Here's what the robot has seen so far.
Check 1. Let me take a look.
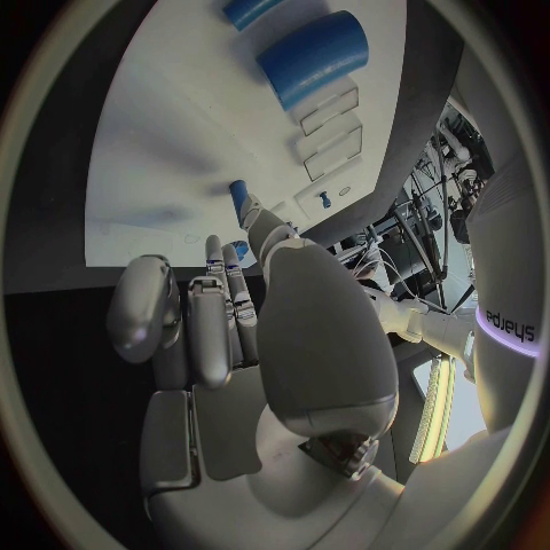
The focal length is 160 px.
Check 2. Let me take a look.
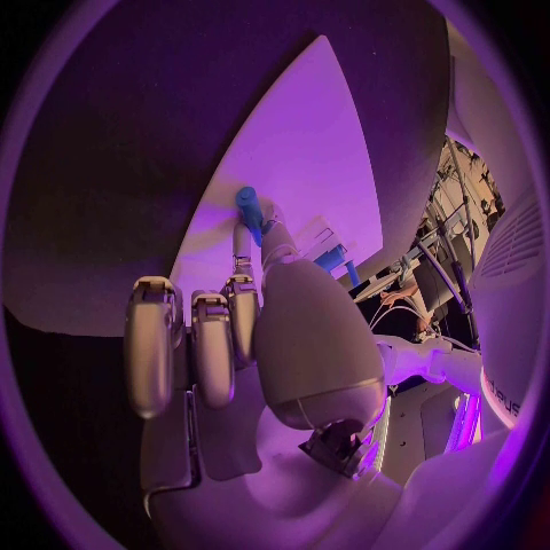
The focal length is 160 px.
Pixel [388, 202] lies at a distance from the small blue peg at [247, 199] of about 20.6 centimetres.
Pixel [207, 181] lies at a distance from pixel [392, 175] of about 19.5 centimetres.
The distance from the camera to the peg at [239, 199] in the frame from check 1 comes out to 13.4 centimetres.
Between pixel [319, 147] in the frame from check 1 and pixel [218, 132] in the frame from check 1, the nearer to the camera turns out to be pixel [218, 132] in the frame from check 1.
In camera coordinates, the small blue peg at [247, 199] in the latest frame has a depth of 9.9 centimetres.
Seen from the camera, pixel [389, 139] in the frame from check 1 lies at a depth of 16.0 centimetres.
